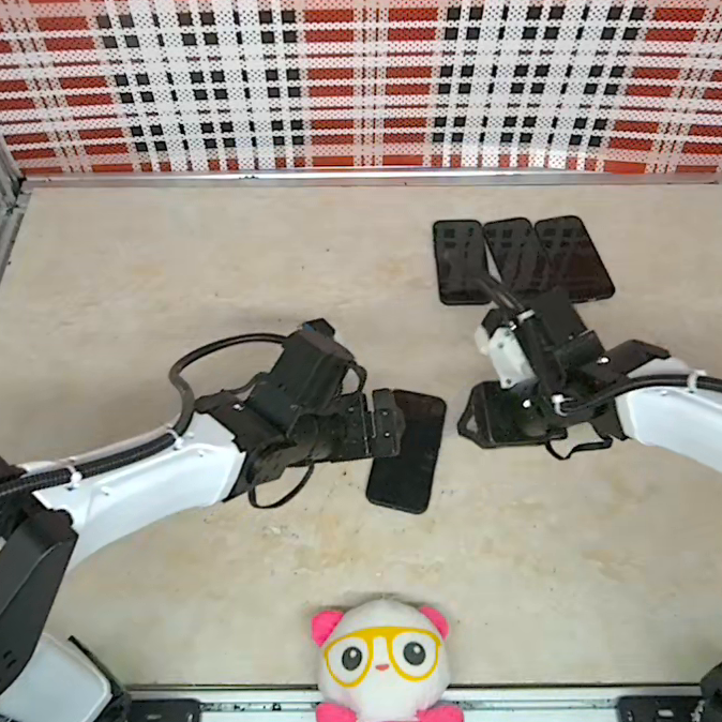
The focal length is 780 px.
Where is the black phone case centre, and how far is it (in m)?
(464, 274), 1.132 m
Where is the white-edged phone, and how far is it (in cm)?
(569, 247), 114.5 cm
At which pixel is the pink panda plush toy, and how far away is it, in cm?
(385, 661), 72.2 cm
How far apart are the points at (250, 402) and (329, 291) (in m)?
0.409
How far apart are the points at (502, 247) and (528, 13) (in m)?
0.331
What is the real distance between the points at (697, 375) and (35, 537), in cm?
47.0
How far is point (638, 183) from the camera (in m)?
1.253
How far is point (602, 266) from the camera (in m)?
1.112
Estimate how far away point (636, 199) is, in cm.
123.0
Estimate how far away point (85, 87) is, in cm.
115.2
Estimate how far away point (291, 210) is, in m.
1.212
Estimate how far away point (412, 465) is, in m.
0.918
